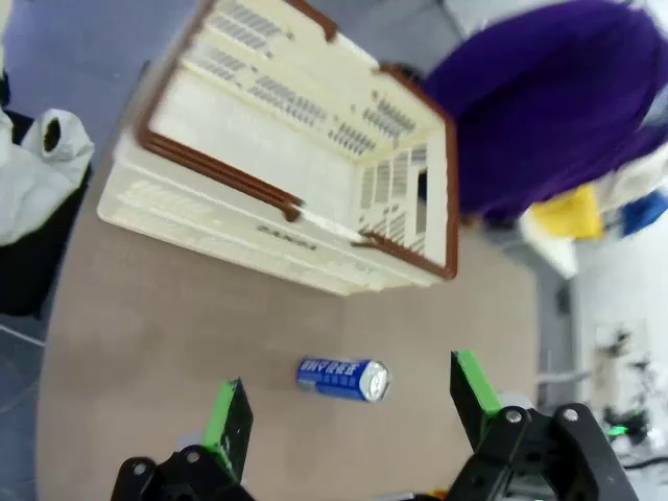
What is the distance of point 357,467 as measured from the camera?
554mm

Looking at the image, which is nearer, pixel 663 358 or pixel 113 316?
pixel 113 316

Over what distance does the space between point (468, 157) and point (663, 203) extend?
2.758m

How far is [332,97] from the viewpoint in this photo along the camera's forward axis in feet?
1.634

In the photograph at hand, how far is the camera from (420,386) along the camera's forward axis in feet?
2.207

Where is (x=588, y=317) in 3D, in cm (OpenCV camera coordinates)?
(281.4, 54.2, 364.6)

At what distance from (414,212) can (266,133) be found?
0.813 feet

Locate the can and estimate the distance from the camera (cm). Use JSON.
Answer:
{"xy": [342, 380], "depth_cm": 43.4}

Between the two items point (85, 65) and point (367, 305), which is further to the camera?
point (85, 65)

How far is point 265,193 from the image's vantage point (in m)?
0.284

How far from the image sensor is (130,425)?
360 millimetres

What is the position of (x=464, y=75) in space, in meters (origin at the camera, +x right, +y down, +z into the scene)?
(0.223, -0.351, 0.593)

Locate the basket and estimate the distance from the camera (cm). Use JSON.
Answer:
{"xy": [224, 179], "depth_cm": 26.4}

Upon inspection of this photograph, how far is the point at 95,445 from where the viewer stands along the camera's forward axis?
1.075ft

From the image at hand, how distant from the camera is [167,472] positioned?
87 mm

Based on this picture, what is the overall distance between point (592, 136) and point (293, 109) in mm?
564

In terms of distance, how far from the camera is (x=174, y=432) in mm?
391

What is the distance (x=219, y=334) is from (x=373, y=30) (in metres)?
2.648

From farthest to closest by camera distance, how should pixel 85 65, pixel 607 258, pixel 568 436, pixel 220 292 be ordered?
pixel 607 258 → pixel 85 65 → pixel 220 292 → pixel 568 436
